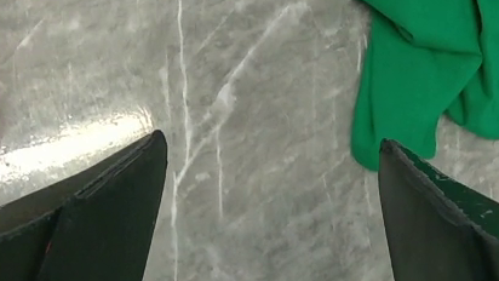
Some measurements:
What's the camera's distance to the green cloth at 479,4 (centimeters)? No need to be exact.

32

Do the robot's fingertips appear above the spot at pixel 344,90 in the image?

no

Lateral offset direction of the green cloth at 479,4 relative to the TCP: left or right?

right

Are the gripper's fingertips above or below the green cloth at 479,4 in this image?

below

